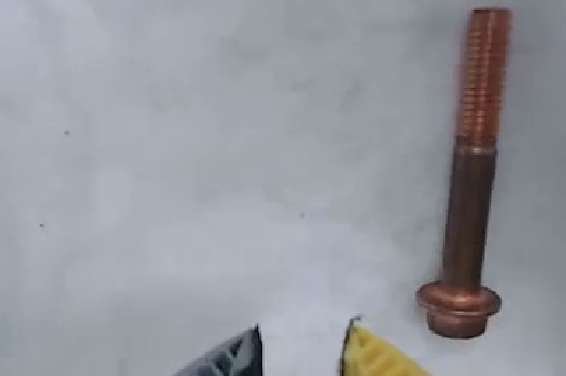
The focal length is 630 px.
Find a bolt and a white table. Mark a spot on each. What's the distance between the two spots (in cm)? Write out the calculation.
Bolt: pixel (469, 176), depth ≈ 15.9 cm
White table: pixel (69, 92), depth ≈ 16.9 cm
Difference in the image plane ≈ 10.7 cm
Depth difference = 16.9 - 15.9 = 1.0 cm
Straight-line distance = √(difference in the image plane² + depth difference²) = √(10.7² + 1.0²) = 10.7 cm
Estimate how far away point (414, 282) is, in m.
0.176
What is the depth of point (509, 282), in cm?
17.4
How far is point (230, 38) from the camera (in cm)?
16.2
